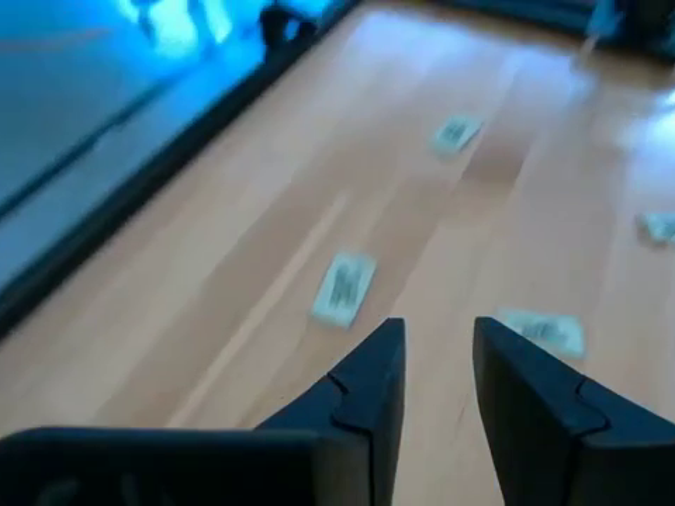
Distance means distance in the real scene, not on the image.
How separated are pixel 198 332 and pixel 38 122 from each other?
1694mm

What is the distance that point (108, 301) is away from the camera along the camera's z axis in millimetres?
363

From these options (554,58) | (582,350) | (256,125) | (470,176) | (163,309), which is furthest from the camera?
(554,58)

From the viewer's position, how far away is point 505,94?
0.499 m

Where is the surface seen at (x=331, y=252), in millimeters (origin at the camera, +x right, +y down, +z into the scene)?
(-4, -1, 378)

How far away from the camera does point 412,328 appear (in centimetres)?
33.1

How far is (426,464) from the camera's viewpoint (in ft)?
0.898

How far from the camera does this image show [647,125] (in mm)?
455

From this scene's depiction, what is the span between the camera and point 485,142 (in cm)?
45.2

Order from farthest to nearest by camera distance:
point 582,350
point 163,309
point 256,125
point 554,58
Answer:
1. point 554,58
2. point 256,125
3. point 163,309
4. point 582,350

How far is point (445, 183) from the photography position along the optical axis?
1.379 feet

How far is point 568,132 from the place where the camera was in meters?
0.454

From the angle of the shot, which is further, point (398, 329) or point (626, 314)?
point (626, 314)

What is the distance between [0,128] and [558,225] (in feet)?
6.206

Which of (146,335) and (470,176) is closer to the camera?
(146,335)

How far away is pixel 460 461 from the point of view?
0.273 meters

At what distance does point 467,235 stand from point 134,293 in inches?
10.68

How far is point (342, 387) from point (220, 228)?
0.350 meters

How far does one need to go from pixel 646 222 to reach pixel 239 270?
0.353 meters

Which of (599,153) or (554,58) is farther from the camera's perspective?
(554,58)

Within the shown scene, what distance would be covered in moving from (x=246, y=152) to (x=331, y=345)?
229mm

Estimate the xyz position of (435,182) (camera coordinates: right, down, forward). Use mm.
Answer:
(92, -67, 421)

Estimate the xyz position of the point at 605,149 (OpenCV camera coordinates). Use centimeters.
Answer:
(27.2, -10.5, 43.6)
